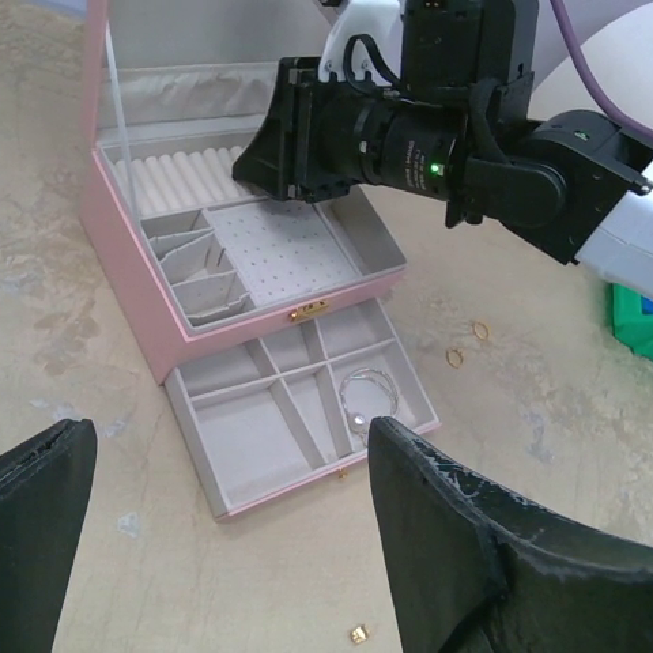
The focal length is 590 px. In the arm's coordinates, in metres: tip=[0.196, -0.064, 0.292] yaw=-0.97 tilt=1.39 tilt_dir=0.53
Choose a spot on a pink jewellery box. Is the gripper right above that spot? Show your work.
Pink jewellery box: at (249, 278)
Where the gripper would land: (77, 584)
Offset right in the picture ≈ 0.084 m
Offset up in the picture ≈ 0.211 m
Picture right, in the arm's axes = (cos(yaw), sin(yaw)) = (cos(-0.97), sin(-0.97)) = (0.565, -0.825)
Picture up, in the arm's axes = (-sin(yaw), cos(yaw)) = (0.825, 0.565)
Move = offset right × picture right + offset up × picture up = 0.084 × (0.565, -0.825) + 0.211 × (0.825, 0.565) = (0.222, 0.050) m
Goal = tip + move = (0.196, -0.064) + (0.222, 0.050) = (0.418, -0.014) m
Distance to move = √(0.222² + 0.050²) = 0.228 m
Lined up (within 0.02 m)? 0.228 ≥ 0.02, so no
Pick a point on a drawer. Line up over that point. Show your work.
Drawer: at (265, 397)
Where the gripper would land: (77, 584)
Offset right in the picture ≈ 0.126 m
Offset up in the picture ≈ 0.149 m
Picture right, in the arm's axes = (cos(yaw), sin(yaw)) = (cos(-0.97), sin(-0.97)) = (0.565, -0.825)
Picture up, in the arm's axes = (-sin(yaw), cos(yaw)) = (0.825, 0.565)
Move = offset right × picture right + offset up × picture up = 0.126 × (0.565, -0.825) + 0.149 × (0.825, 0.565) = (0.194, -0.020) m
Goal = tip + move = (0.196, -0.064) + (0.194, -0.020) = (0.390, -0.084) m
Distance to move = √(0.194² + (-0.020)²) = 0.195 m
Lined up already (within 0.02 m)? 0.195 ≥ 0.02, so no
